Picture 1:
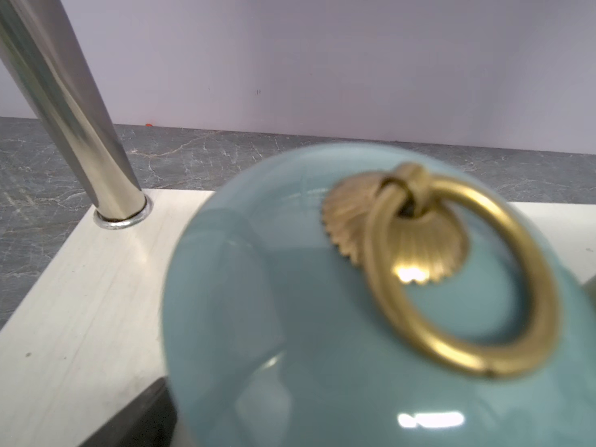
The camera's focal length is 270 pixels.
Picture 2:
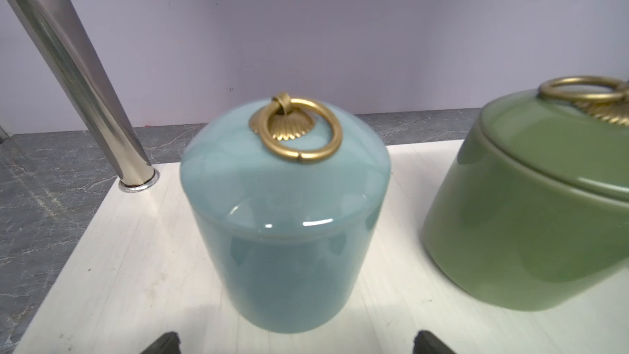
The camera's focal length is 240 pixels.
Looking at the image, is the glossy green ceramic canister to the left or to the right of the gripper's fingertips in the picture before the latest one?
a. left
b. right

b

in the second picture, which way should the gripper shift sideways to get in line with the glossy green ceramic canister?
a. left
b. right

b

